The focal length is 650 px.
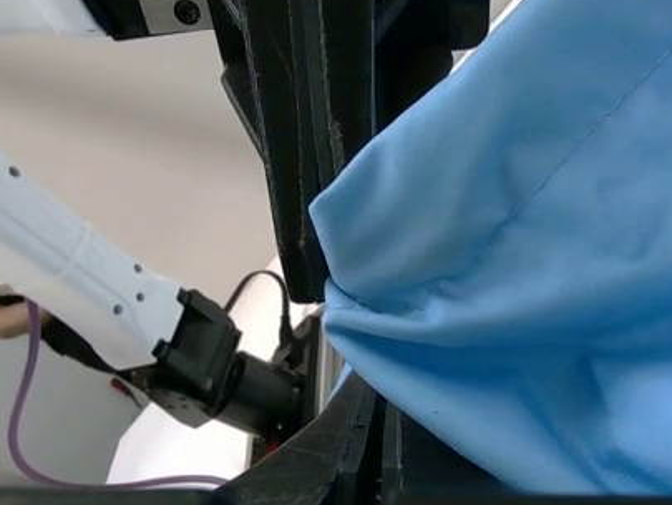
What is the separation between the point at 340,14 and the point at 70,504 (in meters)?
0.08

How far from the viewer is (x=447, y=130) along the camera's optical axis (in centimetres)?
9.0

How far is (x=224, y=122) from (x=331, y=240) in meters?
0.69

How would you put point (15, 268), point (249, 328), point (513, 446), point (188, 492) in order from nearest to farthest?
1. point (188, 492)
2. point (513, 446)
3. point (15, 268)
4. point (249, 328)

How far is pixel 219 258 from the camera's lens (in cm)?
86.5

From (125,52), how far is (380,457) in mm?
689

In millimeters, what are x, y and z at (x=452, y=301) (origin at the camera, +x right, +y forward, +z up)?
(17, 94, -7)

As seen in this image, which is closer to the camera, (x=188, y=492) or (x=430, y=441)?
(x=188, y=492)

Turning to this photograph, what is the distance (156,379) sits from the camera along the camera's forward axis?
49.6 centimetres

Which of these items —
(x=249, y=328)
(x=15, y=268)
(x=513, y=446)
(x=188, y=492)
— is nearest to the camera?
(x=188, y=492)

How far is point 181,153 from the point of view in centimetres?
77.5

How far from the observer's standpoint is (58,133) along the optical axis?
2.499 feet

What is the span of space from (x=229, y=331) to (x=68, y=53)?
36.3cm

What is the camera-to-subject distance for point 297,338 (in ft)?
2.10

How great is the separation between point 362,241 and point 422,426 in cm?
3.0

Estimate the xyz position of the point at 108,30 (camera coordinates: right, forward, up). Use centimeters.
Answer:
(-8.3, 25.5, 8.1)

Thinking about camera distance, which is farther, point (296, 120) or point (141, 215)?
point (141, 215)

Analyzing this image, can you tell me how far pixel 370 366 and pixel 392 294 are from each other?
11mm

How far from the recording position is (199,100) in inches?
28.98

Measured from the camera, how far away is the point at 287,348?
0.64m

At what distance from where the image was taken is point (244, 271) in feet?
2.88

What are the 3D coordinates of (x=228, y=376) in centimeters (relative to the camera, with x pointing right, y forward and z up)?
(-8.6, 53.7, -10.1)

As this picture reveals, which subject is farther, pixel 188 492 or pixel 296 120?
pixel 296 120
